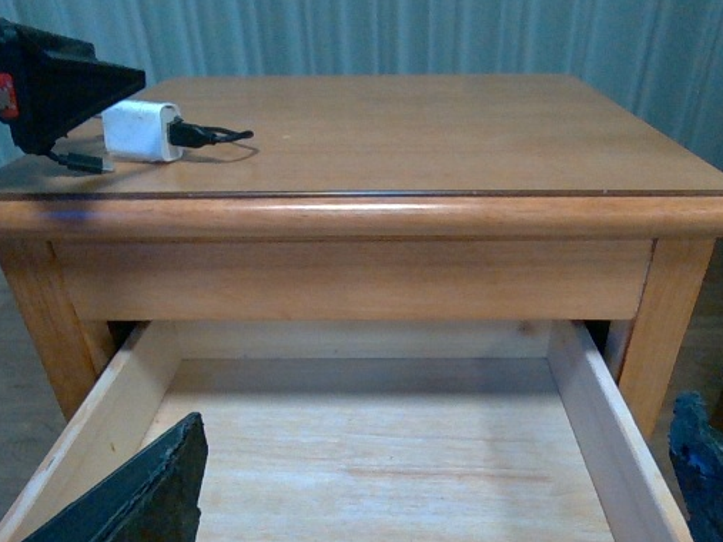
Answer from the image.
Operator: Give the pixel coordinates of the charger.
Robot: (141, 130)
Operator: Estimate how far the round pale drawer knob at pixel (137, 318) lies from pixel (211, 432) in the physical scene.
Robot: Round pale drawer knob not found.
